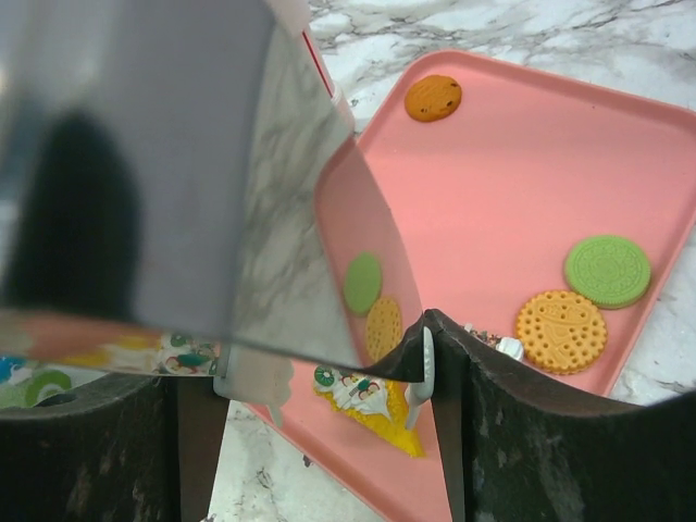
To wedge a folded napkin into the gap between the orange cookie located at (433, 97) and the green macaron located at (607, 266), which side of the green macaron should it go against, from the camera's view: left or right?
left
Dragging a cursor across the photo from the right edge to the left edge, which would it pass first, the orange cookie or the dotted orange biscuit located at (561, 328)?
the dotted orange biscuit
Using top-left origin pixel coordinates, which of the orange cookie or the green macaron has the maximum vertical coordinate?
the green macaron
